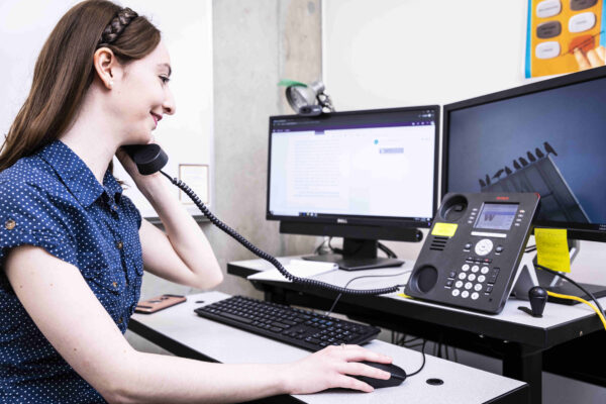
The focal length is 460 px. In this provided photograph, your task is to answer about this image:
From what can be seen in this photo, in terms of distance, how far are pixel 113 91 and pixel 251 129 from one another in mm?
1063

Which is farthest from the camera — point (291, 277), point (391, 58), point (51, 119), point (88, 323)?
point (391, 58)

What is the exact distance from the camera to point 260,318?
108cm

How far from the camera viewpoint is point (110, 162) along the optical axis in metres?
0.99

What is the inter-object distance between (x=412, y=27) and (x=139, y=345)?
5.13ft

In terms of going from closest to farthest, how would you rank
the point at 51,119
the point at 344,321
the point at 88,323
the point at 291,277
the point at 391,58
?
the point at 88,323 < the point at 51,119 < the point at 344,321 < the point at 291,277 < the point at 391,58

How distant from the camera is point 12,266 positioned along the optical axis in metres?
0.66

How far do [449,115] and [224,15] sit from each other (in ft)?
3.21

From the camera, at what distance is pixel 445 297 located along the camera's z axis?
3.10 feet

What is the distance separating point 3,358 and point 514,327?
0.86 meters

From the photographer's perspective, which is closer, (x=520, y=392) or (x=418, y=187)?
(x=520, y=392)

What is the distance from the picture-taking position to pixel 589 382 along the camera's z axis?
3.98ft

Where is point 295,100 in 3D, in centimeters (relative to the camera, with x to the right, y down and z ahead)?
(-3, -39, 178)

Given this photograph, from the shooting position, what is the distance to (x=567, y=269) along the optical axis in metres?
0.98

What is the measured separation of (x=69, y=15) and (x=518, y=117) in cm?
101

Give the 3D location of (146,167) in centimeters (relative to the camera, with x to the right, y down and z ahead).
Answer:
(-38, -8, 110)

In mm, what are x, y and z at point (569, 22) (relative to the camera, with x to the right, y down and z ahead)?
(794, -535, 1363)

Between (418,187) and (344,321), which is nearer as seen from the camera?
(344,321)

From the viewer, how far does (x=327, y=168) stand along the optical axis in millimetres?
1578

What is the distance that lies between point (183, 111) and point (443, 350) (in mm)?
1328

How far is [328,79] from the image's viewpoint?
216cm

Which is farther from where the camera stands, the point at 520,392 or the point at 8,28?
the point at 8,28

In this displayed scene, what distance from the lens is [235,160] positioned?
72.5 inches
